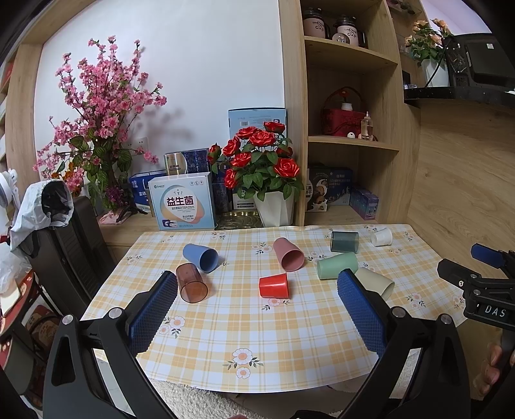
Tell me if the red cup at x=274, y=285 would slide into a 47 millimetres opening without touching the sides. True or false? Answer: False.
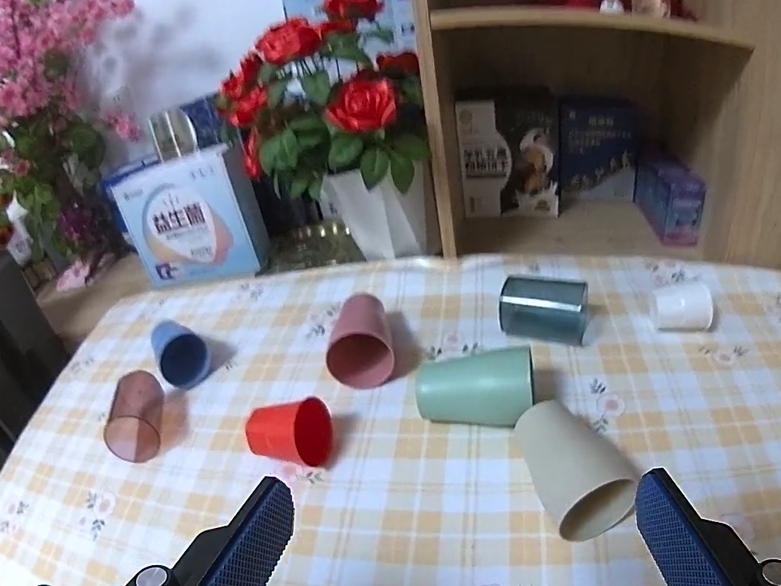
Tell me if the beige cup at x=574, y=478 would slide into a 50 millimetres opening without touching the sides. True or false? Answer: False.
